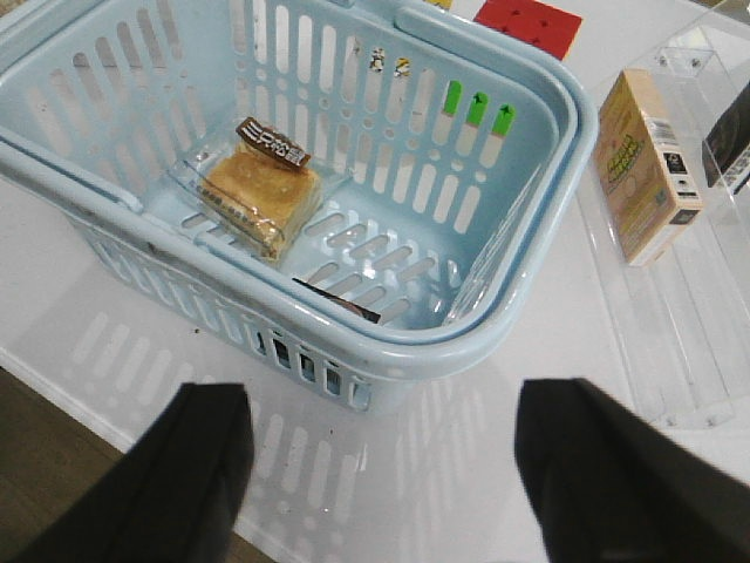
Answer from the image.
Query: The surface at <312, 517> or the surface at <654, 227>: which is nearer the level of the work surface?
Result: surface at <312, 517>
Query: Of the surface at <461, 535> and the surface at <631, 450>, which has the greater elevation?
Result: surface at <631, 450>
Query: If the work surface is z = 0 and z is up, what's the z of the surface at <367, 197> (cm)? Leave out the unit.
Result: 1.7
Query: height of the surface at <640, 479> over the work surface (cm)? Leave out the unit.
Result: 32.6
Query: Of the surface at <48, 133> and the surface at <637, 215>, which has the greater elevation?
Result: surface at <48, 133>
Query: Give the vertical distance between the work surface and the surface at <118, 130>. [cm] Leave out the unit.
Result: 9.1
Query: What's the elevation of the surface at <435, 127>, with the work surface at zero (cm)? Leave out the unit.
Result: 11.7
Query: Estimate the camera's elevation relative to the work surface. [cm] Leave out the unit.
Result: 40.6
